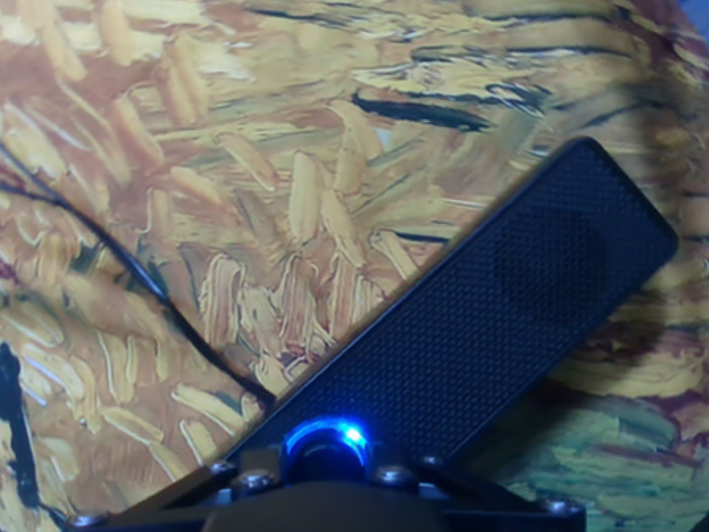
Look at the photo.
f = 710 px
1. quick q: pixel x=397, y=43 farther from cam than pixel x=633, y=272?
yep
2. What depth would a depth sensor at the camera report for pixel x=105, y=21?
Its depth is about 31 cm.
3. How far is pixel x=118, y=219 from where the picture was taken?
Close to 31 cm.
4. Let me know the depth of pixel x=141, y=154.
About 31 cm.
5. Less than 10 cm between the lens and pixel x=37, y=432?
nope
6. Distance, pixel x=141, y=154 to pixel x=397, y=43?
Straight line: 12 cm.
